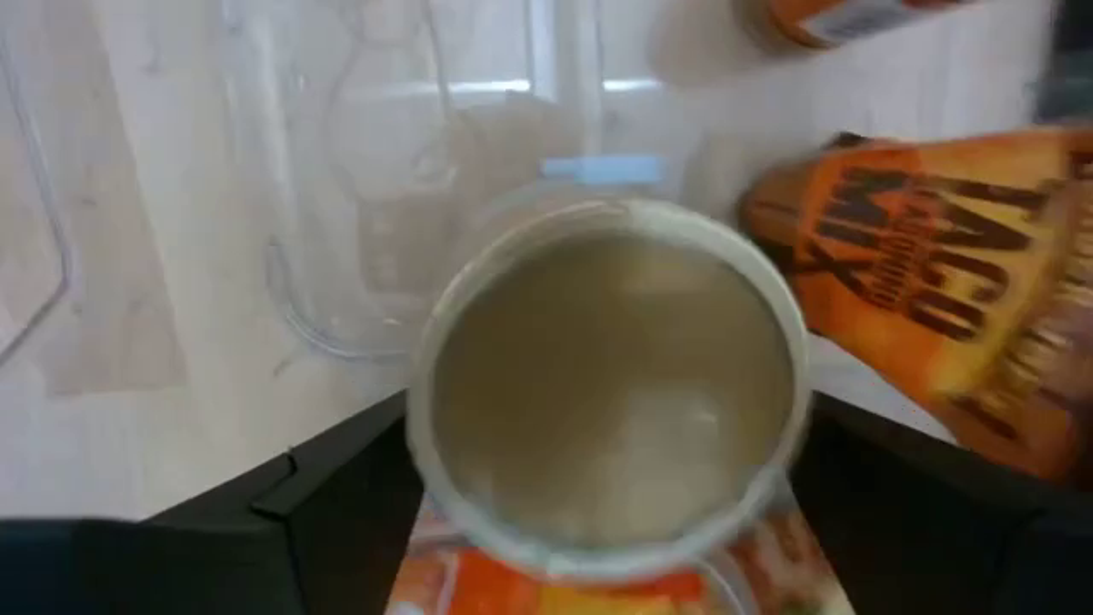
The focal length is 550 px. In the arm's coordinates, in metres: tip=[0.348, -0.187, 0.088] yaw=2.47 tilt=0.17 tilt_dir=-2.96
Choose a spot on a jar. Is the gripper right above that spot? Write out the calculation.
Jar: at (607, 402)
Where the gripper would land: (602, 403)
Error right in the image: about -0.003 m
Error up in the image: about 0.009 m
Image right, in the arm's axes = (cos(yaw), sin(yaw)) = (cos(2.47), sin(2.47)) = (-0.783, 0.622)
Image up, in the arm's axes = (-sin(yaw), cos(yaw)) = (-0.622, -0.783)
Move = error right * image right + error up * image up = -0.003 * (-0.783, 0.622) + 0.009 * (-0.622, -0.783) = (-0.003, -0.009) m
New position = tip + move = (0.348, -0.187) + (-0.003, -0.009) = (0.345, -0.196) m
Length of the move = sqrt((-0.003)^2 + (-0.009)^2) = 0.009 m
Lined up (within 0.02 m)? 0.009 < 0.02, so yes
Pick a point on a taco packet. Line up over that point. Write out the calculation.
Taco packet: at (957, 257)
Where the gripper would land: (602, 403)
Error right in the image: about 0.076 m
Error up in the image: about 0.028 m
Image right, in the arm's axes = (cos(yaw), sin(yaw)) = (cos(2.47), sin(2.47)) = (-0.783, 0.622)
Image up, in the arm's axes = (-sin(yaw), cos(yaw)) = (-0.622, -0.783)
Move = error right * image right + error up * image up = 0.076 * (-0.783, 0.622) + 0.028 * (-0.622, -0.783) = (-0.077, 0.025) m
New position = tip + move = (0.348, -0.187) + (-0.077, 0.025) = (0.271, -0.162) m
Length of the move = sqrt((-0.077)^2 + 0.025^2) = 0.081 m
Already lined up (within 0.02 m)? 0.081 >= 0.02, so no
